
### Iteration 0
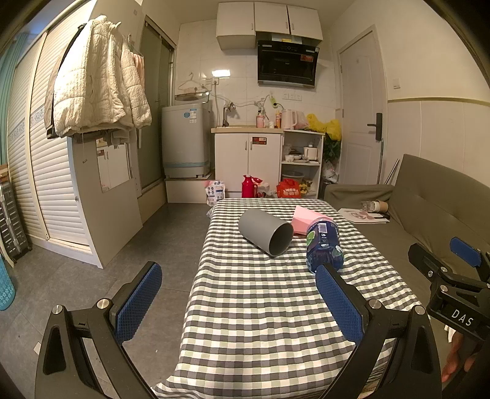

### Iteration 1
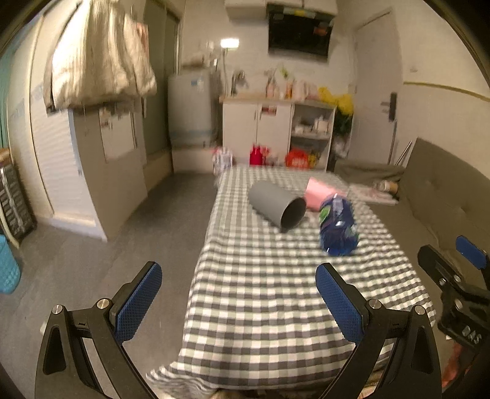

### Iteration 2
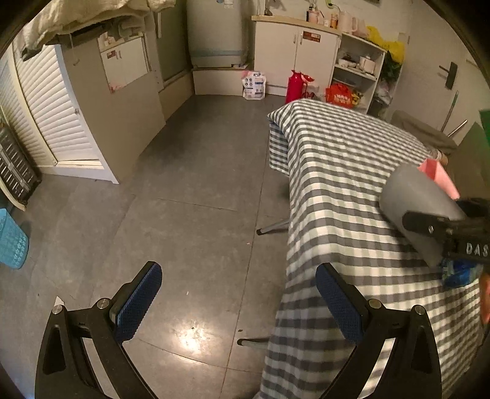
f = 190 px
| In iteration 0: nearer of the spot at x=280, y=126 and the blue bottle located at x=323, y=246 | the blue bottle located at x=323, y=246 |
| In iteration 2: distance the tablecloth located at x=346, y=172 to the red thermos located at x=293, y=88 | 1.3m |
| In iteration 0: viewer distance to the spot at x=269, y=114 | 2.1m |
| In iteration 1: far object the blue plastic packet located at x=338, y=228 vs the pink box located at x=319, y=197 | the pink box |
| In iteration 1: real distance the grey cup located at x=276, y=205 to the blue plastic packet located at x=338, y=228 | 0.1m |
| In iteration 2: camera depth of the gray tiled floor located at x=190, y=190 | 0.9m |
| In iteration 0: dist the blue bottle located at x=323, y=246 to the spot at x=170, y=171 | 1.9m |
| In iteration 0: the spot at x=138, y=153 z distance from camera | 1.5m |
